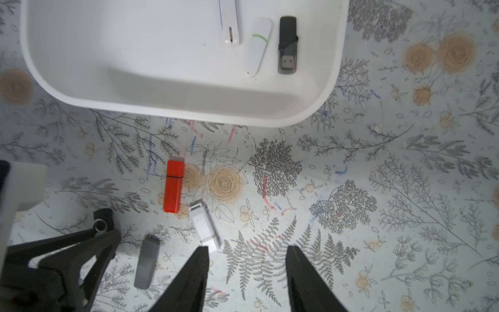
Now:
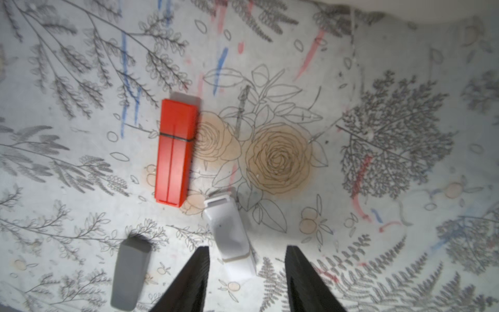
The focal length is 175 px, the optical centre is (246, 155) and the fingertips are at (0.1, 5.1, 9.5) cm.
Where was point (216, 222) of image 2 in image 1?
[195, 218]
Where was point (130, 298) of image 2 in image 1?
[146, 280]
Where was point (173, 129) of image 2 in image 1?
[173, 173]
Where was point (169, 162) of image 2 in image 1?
[171, 189]
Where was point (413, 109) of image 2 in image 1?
[279, 152]
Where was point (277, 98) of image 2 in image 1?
[219, 154]
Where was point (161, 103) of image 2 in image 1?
[167, 162]
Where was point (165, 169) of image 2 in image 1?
[169, 193]
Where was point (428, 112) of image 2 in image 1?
[286, 153]
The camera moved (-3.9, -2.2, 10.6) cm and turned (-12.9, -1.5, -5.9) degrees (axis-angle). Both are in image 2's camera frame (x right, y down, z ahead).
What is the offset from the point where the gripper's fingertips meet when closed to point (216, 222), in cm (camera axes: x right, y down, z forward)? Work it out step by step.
In image 1: (195, 218)
Lens distortion: small
Corrected for the turn = (195, 218) rotated by (12.9, 1.5, 5.9) degrees = (198, 171)
Parallax in y = 171 - 222 = -51 px
Pixels from centre = 171 - 155 = 16 px
Depth = (focal length * move down - pixels from centre * move ahead) / parallax = (175 * (-2.2) - 16 * 10.6) / (-51) = (-385 - 169.6) / (-51) = -554.6 / (-51) = 10.9 cm
Right of the camera ~ -1.9 cm
Down from the camera ~ 3.9 cm
Offset = (right, down, depth) - fingertips = (-1.9, 3.9, 10.9) - (0.1, 5.1, 9.5) = (-2.0, -1.2, 1.4) cm
Would the fingertips close on that exact spot? no
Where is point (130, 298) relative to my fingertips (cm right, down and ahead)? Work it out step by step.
In image 1: (146, 280)
Lens distortion: small
Corrected for the turn = (146, 280) rotated by (12.9, 1.5, 5.9) degrees = (154, 218)
Parallax in y = 218 - 298 = -80 px
Pixels from centre = 218 - 155 = 63 px
Depth = (focal length * move down - pixels from centre * move ahead) / parallax = (175 * (-2.2) - 63 * 10.6) / (-80) = (-385 - 667.8) / (-80) = -1052.8 / (-80) = 13.2 cm
Right of the camera ~ -8.9 cm
Down from the camera ~ 10.1 cm
Offset = (right, down, depth) - fingertips = (-8.9, 10.1, 13.2) - (0.1, 5.1, 9.5) = (-9.0, 5.0, 3.7) cm
Would the fingertips close on that exact spot? no
